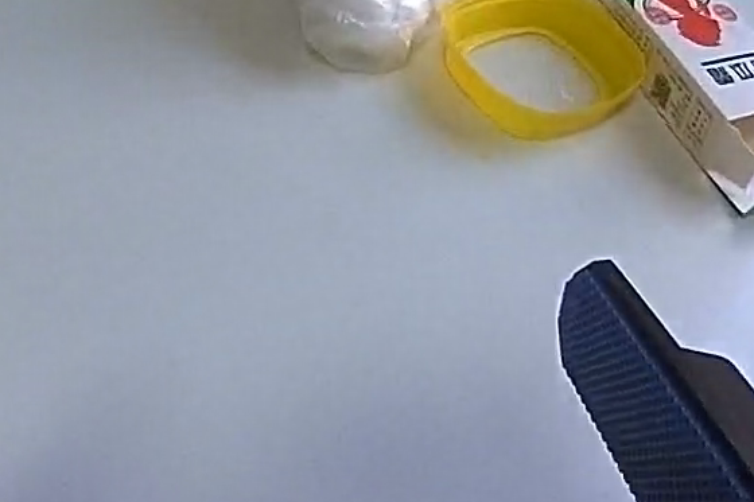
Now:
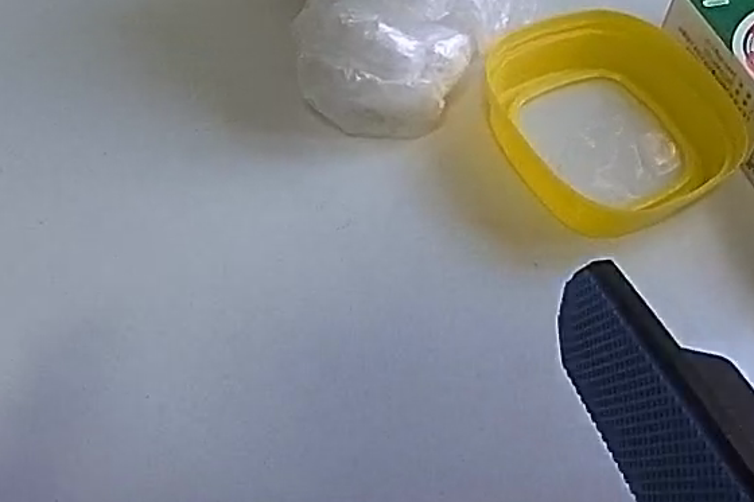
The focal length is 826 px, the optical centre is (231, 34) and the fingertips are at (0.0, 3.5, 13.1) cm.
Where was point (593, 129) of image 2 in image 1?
[527, 65]
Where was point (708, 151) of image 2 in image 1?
[617, 80]
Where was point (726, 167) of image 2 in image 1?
[631, 91]
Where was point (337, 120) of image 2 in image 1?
[329, 57]
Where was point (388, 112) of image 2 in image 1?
[368, 49]
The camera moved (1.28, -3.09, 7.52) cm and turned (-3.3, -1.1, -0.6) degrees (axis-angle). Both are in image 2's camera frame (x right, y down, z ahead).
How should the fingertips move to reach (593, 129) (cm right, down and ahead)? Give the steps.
Match in image 1: (527, 65)
Lens distortion: significant, but it mostly cancels in the depth
Without the rotation = (527, 65) rotated by (3.3, 1.1, 0.6) degrees = (545, 21)
Shift in y = 21 - 129 = -108 px
Pixels from centre = 21 - 34 = -13 px
Depth = (focal length * move down - pixels from centre * move ahead) / shift = (826 * (-3.09) - (-13) * 7.52) / (-108) = (-2552.34 - (-97.76)) / (-108) = -2454.58 / (-108) = 22.7 cm
Right of the camera ≈ 10.7 cm
Down from the camera ≈ 2.8 cm
Offset = (right, down, depth) - fingertips = (10.7, 2.8, 22.7) - (0.0, 3.5, 13.1) = (10.7, -0.7, 9.6) cm
Would closing now pinch that exact spot? no
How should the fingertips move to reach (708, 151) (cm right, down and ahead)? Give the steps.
Match in image 1: (617, 80)
Lens distortion: too large to triangulate
Estimated depth ≈ 20.9 cm
Right of the camera ≈ 13.8 cm
Down from the camera ≈ 3.4 cm
Offset = (right, down, depth) - fingertips = (13.8, 3.4, 20.9) - (0.0, 3.5, 13.1) = (13.8, -0.1, 7.8) cm
Would closing now pinch that exact spot? no
